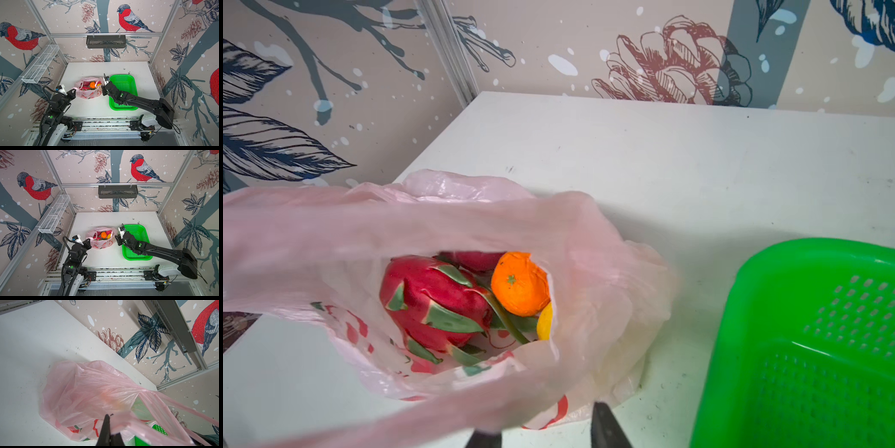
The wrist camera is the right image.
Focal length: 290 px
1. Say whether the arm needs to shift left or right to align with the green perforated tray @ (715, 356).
The green perforated tray @ (715, 356)? right.
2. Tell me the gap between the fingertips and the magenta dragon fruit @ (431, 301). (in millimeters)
Looks like 212 mm.
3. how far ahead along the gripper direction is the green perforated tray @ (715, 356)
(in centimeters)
7.4 cm more.
